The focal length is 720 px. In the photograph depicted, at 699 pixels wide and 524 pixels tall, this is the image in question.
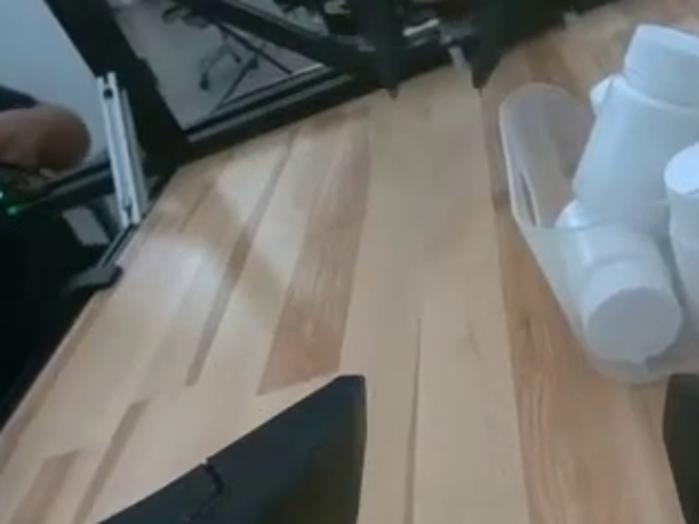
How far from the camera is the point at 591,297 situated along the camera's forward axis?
0.841ft

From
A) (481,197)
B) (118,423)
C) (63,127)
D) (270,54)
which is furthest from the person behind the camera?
(63,127)

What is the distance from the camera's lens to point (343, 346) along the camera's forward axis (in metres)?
0.375

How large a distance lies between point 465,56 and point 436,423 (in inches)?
17.30

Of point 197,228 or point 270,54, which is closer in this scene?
point 197,228

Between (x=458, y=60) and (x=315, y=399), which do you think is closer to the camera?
(x=315, y=399)

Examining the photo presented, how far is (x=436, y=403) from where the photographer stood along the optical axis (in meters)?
0.308

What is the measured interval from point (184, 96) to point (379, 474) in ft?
1.835

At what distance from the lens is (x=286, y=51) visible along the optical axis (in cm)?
71.2

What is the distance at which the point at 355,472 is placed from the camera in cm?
9.6

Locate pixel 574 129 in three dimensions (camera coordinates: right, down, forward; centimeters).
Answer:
(10.8, -6.4, 33.6)

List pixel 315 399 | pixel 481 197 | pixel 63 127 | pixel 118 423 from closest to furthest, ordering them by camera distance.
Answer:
pixel 315 399 < pixel 118 423 < pixel 481 197 < pixel 63 127

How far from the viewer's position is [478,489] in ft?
0.850

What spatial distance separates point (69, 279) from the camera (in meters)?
0.599

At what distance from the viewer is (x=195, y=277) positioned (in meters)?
0.525

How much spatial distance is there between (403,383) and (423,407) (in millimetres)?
23

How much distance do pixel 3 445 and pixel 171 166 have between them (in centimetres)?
37.3

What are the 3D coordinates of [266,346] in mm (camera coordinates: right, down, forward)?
(-44, 47, 407)

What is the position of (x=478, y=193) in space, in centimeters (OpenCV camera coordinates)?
(8.1, -4.3, 44.3)

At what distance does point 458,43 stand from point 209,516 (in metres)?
0.631

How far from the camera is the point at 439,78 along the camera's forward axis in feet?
2.140

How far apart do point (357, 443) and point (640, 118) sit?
0.205 meters

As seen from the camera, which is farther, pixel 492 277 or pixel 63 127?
pixel 63 127
